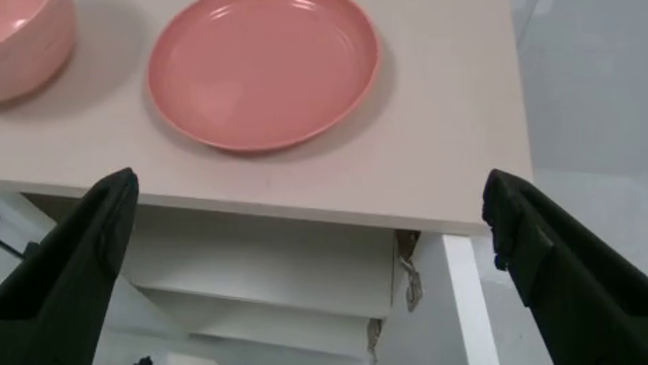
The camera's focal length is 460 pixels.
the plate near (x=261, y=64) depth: 36 cm
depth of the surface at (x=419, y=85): 34 cm
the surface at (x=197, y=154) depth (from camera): 31 cm
